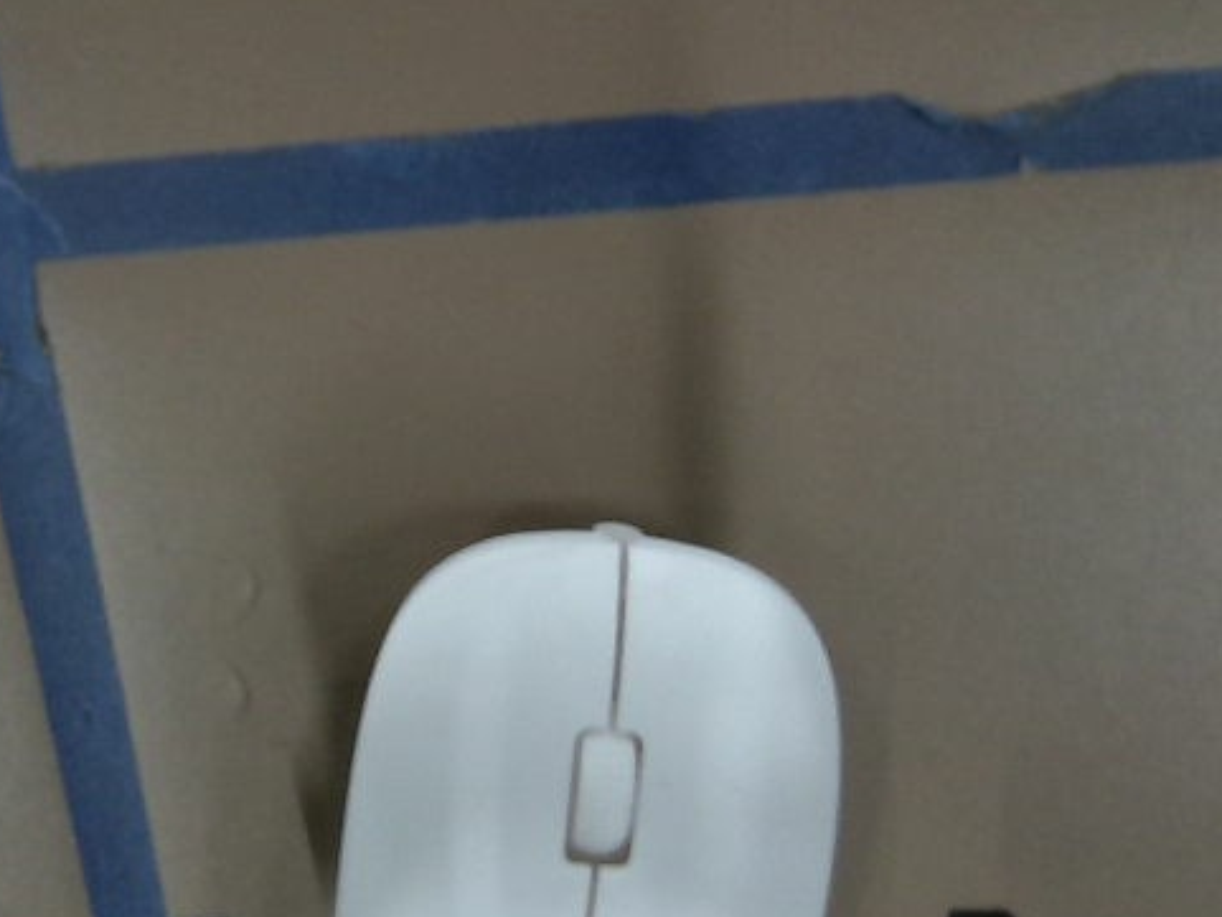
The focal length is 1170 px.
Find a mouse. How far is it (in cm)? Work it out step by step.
Pixel: (595, 803)
Endpoints: (346, 814), (831, 858)
Apparent span = √((831 - 346)² + (858 - 814)²) = 487 px
Real span ≈ 5.8 cm
Distance = focal length × real span / apparent span = 1170 × 5.8 / 487 = 13.9 cm
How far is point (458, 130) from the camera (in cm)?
12.7
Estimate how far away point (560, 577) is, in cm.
13.3
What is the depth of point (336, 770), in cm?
15.2
